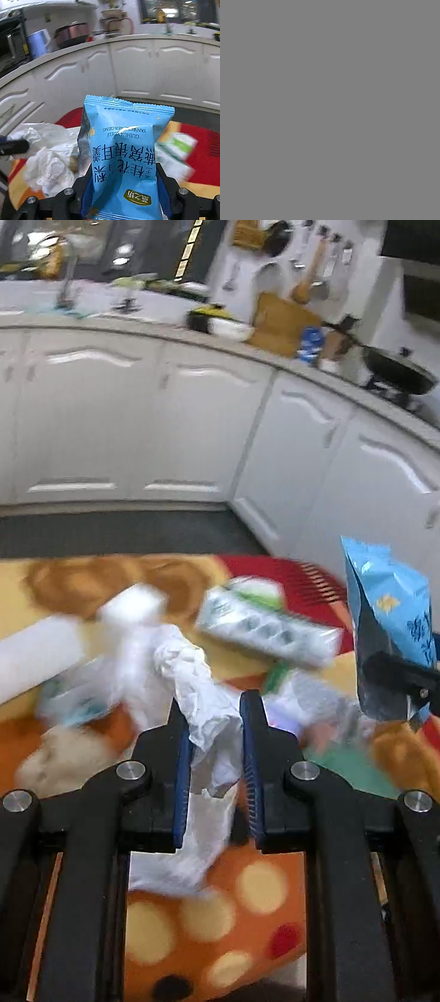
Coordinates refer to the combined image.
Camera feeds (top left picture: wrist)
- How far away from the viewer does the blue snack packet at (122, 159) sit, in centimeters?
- 8.7 cm.
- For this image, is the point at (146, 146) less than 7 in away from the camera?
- Yes.
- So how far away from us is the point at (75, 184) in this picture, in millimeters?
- 77 mm.
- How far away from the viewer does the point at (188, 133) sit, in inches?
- 11.2 in.
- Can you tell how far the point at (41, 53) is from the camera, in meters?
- 0.876 m.
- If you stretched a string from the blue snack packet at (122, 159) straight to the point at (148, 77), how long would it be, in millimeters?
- 1313 mm.
